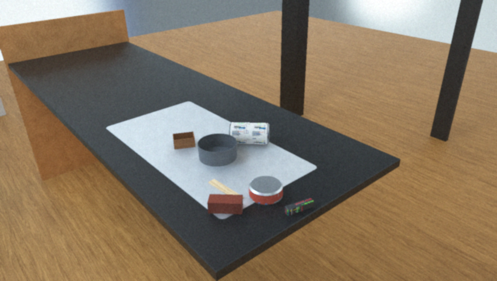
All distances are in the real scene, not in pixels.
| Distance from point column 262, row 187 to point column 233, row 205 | 9.3 cm |
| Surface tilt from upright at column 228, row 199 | 90° |
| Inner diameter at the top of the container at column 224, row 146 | 11.3 cm |
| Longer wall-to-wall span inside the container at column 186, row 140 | 6.1 cm |
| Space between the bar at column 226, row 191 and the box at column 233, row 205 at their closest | 1.3 cm |
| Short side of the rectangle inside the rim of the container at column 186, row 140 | 4.1 cm |
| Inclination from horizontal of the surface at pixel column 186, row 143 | 90° |
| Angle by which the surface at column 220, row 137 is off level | 89° |
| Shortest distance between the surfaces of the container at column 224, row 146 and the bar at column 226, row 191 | 6.7 cm |
